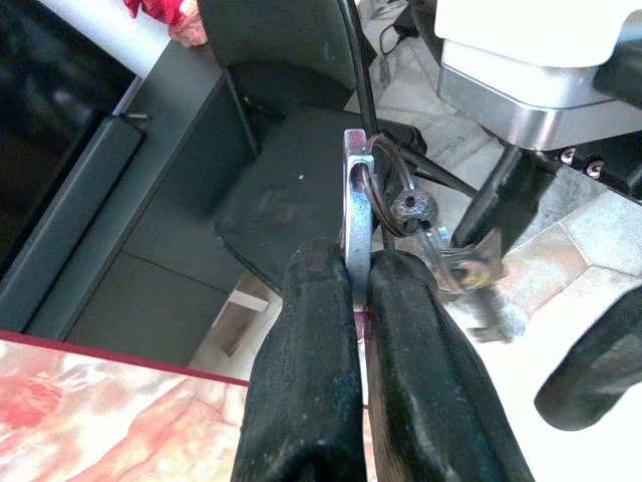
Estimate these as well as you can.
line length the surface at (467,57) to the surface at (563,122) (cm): 2.7
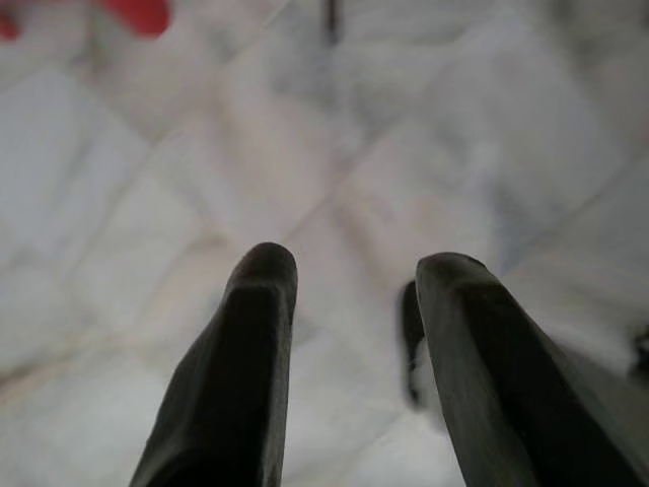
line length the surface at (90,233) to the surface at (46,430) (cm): 36.6
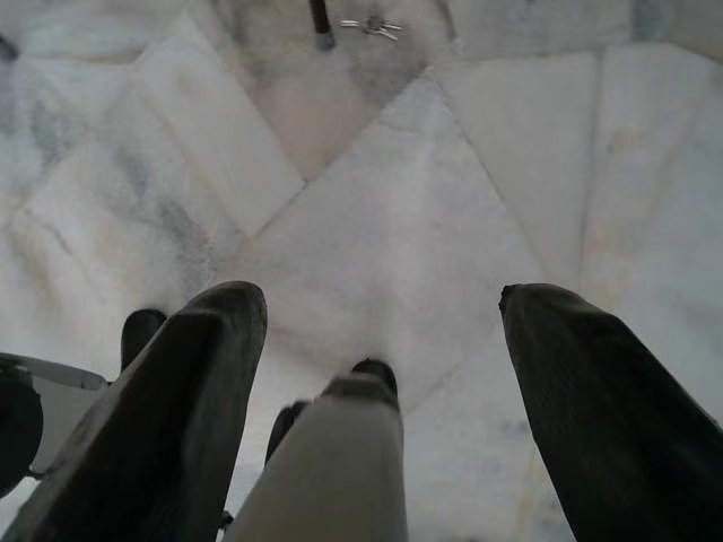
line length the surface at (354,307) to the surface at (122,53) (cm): 49.2
